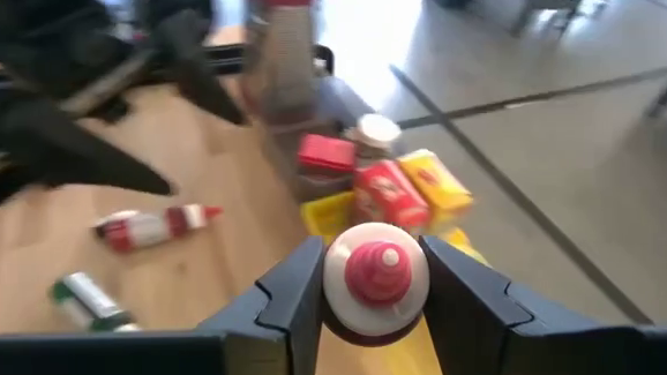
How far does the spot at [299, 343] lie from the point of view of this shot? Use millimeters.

68

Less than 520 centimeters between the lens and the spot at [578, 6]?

yep

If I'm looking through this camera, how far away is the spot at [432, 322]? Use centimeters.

9.4

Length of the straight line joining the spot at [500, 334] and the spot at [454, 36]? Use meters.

3.157

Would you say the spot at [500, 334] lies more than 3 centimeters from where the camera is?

yep

